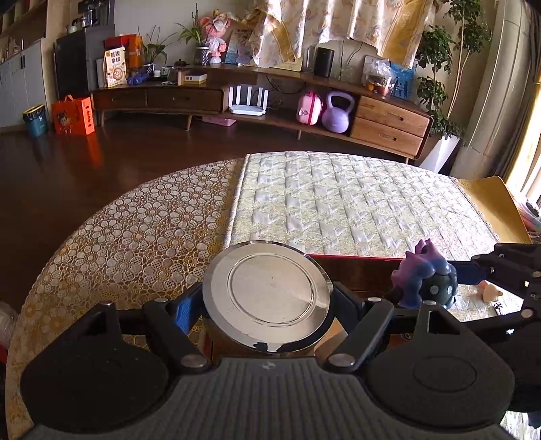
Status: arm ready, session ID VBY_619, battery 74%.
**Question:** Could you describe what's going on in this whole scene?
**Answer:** A black gripper is working over a table covered with a patterned cloth and a pale quilted runner, with a round silver-topped object in front of it. Behind the table is a room with a dark floor, a long wooden sideboard holding assorted items, some plants and a patterned curtain.

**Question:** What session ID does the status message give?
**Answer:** The session ID is VBY_619.

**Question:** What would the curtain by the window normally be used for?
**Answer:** It is normally used to block light and give privacy.

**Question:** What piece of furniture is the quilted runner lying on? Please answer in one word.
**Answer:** Table

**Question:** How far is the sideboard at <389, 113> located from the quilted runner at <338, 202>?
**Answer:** 134.7 cm

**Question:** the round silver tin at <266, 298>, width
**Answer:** 6.6 cm

